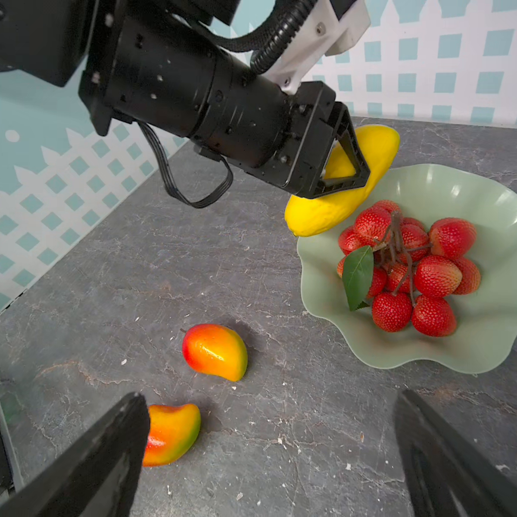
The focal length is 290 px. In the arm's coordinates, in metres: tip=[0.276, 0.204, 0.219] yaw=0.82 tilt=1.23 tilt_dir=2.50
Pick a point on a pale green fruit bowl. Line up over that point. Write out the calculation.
Pale green fruit bowl: pixel (513, 250)
Spot straight below the gripper: (350, 493)
Offset right in the picture ≈ 0.187 m
Offset up in the picture ≈ 0.160 m
Picture right, in the arm's axes = (cos(yaw), sin(yaw)) = (cos(0.82), sin(0.82)) = (0.682, 0.731)
Picture up, in the arm's axes = (-sin(yaw), cos(yaw)) = (-0.731, 0.682)
Move = offset right · picture right + offset up · picture up = 0.187 · (0.682, 0.731) + 0.160 · (-0.731, 0.682) = (0.011, 0.246) m
Goal = tip + move = (0.276, 0.204) + (0.011, 0.246) = (0.287, 0.450) m
Distance to move = √(0.011² + 0.246²) = 0.246 m
Already lined up (within 0.02 m)? 0.246 ≥ 0.02, so no
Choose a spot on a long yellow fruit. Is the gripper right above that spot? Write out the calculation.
Long yellow fruit: pixel (315, 214)
Spot straight below the gripper: (350, 493)
Offset right in the picture ≈ 0.016 m, ignoring height (the point only appears left of the landing spot because of the viewpoint)
Offset up in the picture ≈ 0.176 m
Picture right, in the arm's axes = (cos(yaw), sin(yaw)) = (cos(0.82), sin(0.82)) = (0.682, 0.731)
Picture up, in the arm's axes = (-sin(yaw), cos(yaw)) = (-0.731, 0.682)
Move = offset right · picture right + offset up · picture up = 0.016 · (0.682, 0.731) + 0.176 · (-0.731, 0.682) = (-0.118, 0.132) m
Goal = tip + move = (0.276, 0.204) + (-0.118, 0.132) = (0.158, 0.336) m
Distance to move = √((-0.118)² + 0.132²) = 0.177 m
Lined up (within 0.02 m)? 0.177 ≥ 0.02, so no
